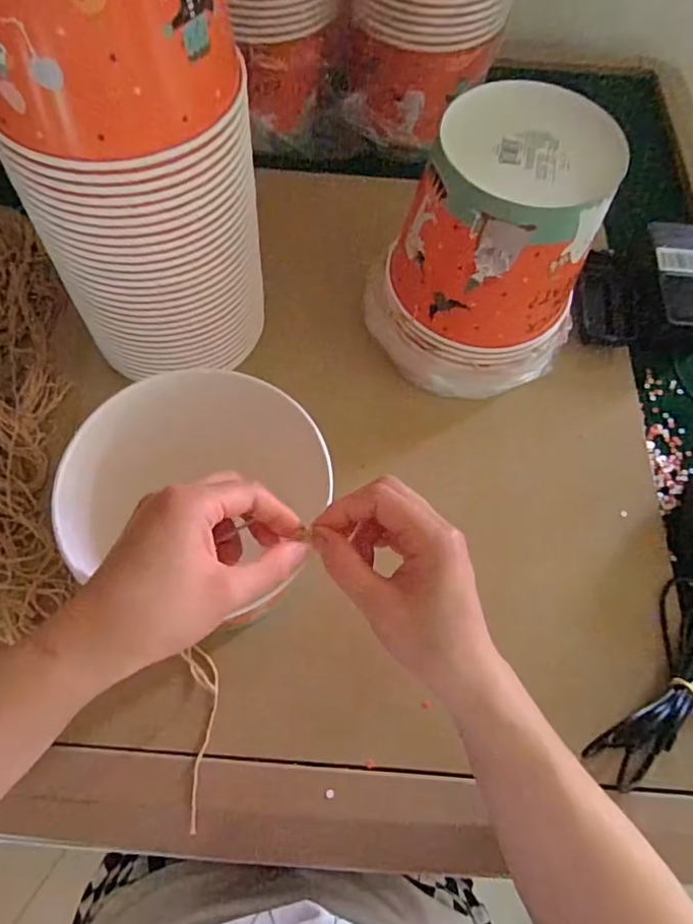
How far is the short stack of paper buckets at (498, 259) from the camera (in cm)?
47.1
